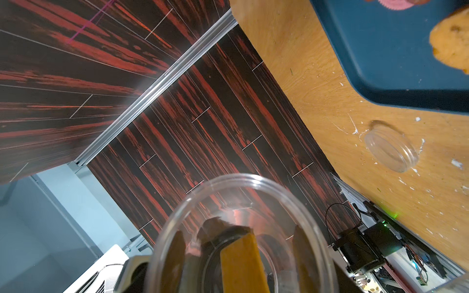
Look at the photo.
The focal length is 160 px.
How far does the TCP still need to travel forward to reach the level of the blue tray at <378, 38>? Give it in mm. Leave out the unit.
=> 116
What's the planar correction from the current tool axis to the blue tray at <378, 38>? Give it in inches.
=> right by 5.1, then up by 4.1
